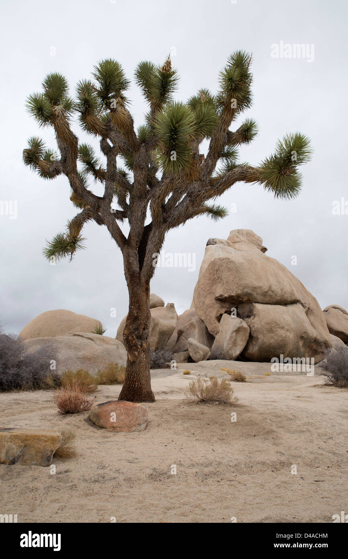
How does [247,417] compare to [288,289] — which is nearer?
[247,417]

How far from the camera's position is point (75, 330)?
1867 cm

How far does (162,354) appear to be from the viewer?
17047 mm

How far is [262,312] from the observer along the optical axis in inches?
714

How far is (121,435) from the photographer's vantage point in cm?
505

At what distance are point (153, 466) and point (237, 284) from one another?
15.0 m

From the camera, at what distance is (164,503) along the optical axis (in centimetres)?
319

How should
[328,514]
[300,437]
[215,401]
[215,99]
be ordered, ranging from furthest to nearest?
[215,99]
[215,401]
[300,437]
[328,514]

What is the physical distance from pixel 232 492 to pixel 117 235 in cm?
546

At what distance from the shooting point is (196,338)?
19.9 metres

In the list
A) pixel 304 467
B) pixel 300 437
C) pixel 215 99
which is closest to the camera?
pixel 304 467

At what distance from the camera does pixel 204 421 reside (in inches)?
227

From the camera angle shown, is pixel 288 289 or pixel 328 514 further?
pixel 288 289

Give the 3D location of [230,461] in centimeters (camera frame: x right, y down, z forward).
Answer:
(69, 225, 430)

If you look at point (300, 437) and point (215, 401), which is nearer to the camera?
point (300, 437)

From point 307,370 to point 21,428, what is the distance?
14309 mm

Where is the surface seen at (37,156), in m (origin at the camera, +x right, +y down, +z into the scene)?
(-3.47, -3.14, 8.88)

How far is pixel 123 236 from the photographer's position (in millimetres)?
7715

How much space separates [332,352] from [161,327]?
8.74 meters

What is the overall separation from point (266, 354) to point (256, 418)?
12.8 metres

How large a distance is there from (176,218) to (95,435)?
438cm

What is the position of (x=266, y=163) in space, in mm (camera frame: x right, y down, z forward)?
(1845, -2319, 6961)

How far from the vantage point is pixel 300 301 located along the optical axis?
20.3 metres
